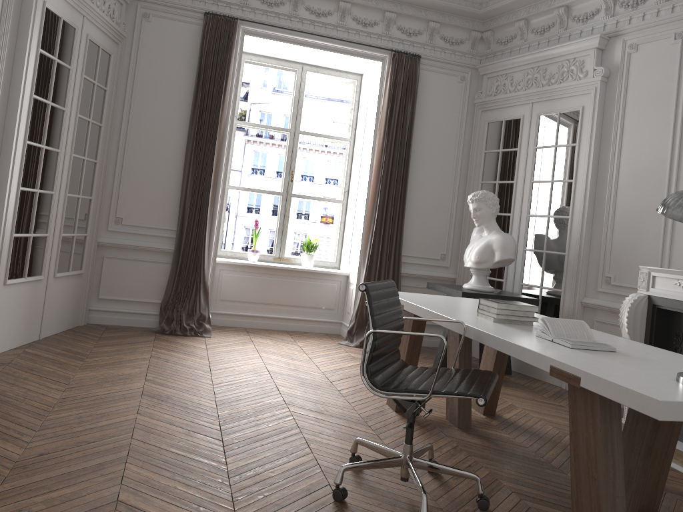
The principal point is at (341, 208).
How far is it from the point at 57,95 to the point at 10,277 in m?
1.42

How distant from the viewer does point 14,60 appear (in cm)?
400

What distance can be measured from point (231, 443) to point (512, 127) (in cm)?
435

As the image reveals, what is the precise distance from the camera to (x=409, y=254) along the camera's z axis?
253 inches

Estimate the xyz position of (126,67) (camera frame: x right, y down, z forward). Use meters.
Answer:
(-2.07, -1.36, 5.68)

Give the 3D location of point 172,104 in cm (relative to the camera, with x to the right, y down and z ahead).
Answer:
(-166, -102, 579)

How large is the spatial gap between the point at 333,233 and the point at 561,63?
504 centimetres

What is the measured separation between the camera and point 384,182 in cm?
620

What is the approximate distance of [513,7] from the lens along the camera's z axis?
610 cm

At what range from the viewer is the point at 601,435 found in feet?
6.75

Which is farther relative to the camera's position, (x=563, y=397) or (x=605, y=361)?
(x=563, y=397)

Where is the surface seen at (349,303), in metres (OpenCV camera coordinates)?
(0.09, 1.03, 6.39)

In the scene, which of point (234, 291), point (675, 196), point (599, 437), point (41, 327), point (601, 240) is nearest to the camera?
point (599, 437)

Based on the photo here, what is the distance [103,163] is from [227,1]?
79.8 inches

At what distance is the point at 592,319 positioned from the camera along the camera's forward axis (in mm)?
5068

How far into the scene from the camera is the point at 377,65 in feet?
21.3

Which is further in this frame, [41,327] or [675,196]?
[41,327]

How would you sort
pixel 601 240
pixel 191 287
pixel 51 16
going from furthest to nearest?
pixel 191 287
pixel 601 240
pixel 51 16

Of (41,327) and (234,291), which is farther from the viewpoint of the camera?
(234,291)

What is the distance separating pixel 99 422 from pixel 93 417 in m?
0.08

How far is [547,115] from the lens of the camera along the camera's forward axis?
5.69 meters

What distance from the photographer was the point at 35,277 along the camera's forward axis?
14.8 ft

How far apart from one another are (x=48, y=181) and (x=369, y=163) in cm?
313
